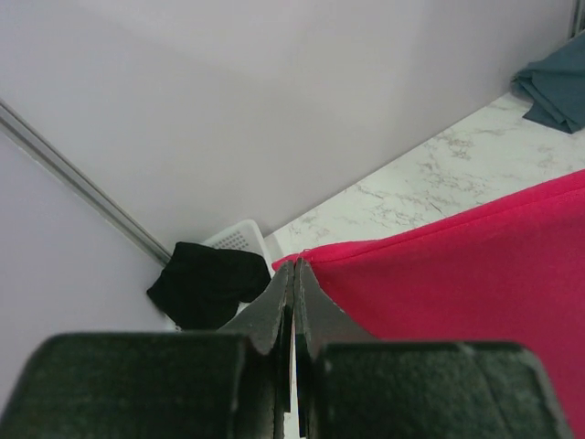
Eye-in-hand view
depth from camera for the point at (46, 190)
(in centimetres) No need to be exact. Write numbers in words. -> sixty-three centimetres
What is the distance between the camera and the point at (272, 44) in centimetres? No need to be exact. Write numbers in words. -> sixty-nine centimetres
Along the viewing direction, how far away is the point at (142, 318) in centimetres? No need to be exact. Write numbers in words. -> seventy centimetres
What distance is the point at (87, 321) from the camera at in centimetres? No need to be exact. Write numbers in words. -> fifty-five centimetres
